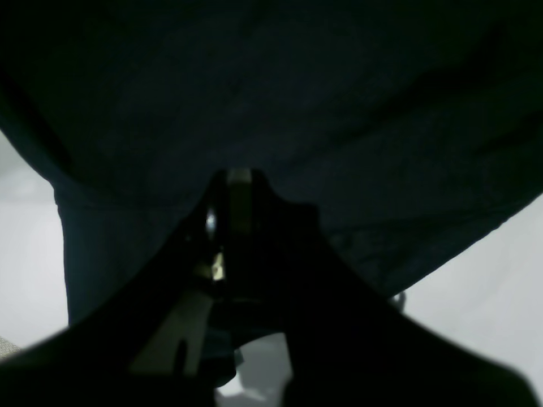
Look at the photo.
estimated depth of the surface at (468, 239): 225 millimetres
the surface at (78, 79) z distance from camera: 188 millimetres
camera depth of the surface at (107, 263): 211 millimetres
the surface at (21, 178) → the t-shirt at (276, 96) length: 179 millimetres
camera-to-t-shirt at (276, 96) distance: 201 millimetres
